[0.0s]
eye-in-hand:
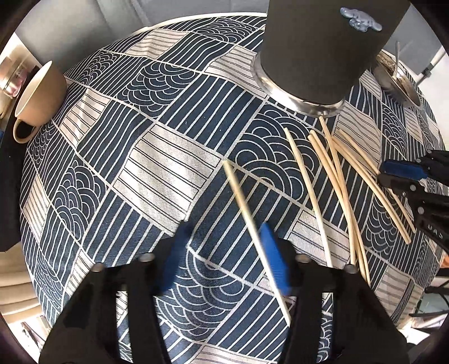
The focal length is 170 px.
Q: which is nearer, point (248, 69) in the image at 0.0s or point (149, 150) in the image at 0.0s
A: point (149, 150) in the image at 0.0s
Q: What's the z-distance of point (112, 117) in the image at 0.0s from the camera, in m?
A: 0.143
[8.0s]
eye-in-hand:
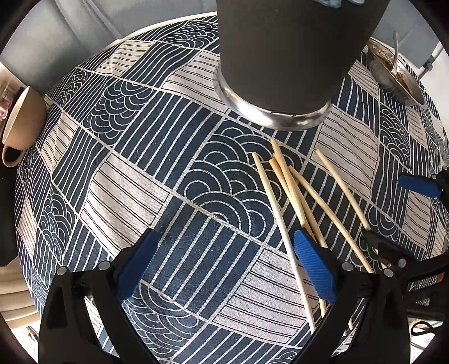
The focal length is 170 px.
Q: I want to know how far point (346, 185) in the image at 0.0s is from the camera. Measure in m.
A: 0.131
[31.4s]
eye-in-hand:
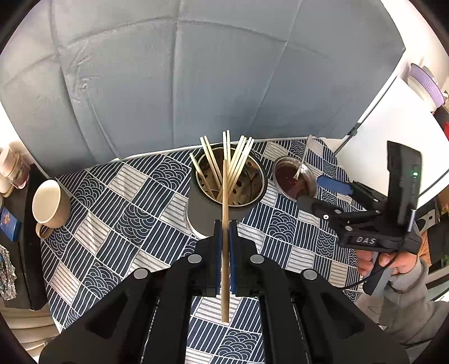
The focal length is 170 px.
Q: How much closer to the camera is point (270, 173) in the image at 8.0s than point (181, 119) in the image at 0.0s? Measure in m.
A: 0.024
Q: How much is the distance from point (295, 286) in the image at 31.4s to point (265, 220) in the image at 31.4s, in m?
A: 0.327
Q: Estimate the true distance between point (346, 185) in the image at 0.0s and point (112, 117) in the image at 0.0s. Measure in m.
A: 0.241
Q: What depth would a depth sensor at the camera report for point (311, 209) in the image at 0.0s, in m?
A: 0.127
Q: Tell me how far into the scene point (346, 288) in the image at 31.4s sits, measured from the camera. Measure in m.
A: 0.323
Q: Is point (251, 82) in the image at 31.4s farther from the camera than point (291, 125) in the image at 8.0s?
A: yes
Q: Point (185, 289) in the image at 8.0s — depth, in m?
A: 0.102
